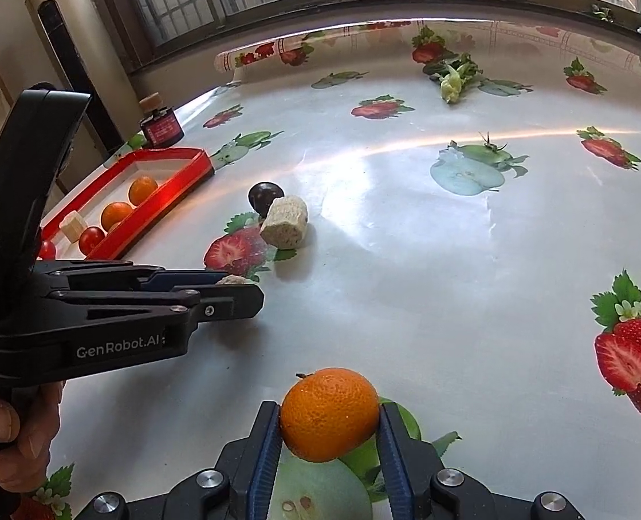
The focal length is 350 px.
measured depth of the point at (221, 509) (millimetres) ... 61
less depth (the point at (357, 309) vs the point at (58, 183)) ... point at (357, 309)
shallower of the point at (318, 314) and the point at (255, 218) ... point at (318, 314)
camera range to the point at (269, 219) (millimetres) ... 229
